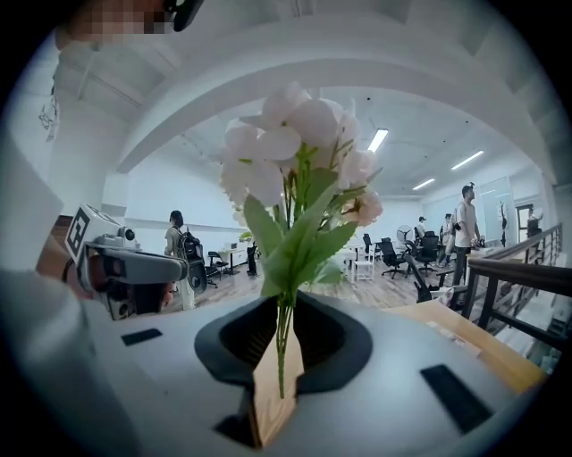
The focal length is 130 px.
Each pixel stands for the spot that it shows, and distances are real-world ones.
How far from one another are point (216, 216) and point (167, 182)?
1706 mm

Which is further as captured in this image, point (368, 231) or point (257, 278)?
point (368, 231)

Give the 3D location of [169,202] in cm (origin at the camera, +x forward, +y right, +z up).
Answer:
(226.9, -242.1, 51.8)

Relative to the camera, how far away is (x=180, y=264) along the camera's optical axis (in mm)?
128

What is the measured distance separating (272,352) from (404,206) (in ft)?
22.664

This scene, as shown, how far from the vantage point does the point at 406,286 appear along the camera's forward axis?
6.751 feet

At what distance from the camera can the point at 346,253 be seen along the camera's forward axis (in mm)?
2818

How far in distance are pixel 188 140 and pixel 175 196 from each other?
1245 millimetres

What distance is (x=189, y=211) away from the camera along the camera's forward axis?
2785 mm

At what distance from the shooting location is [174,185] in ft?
7.763

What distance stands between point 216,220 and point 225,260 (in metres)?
1.281

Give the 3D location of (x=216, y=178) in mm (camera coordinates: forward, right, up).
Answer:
(3660, -2068, 1443)

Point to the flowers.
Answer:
(296, 151)

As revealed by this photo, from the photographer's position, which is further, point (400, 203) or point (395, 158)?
point (400, 203)

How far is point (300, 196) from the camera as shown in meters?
0.088

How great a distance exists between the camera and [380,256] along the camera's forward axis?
498.1 centimetres

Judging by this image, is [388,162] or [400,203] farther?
[400,203]

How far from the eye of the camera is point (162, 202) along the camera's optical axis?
6.900 ft
